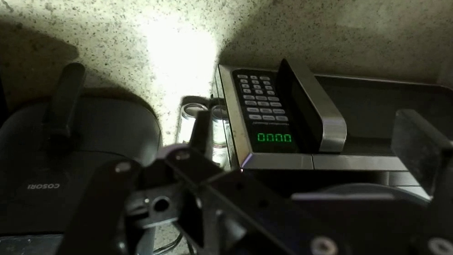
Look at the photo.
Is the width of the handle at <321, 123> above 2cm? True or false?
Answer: True
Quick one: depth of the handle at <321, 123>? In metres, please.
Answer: 0.412m
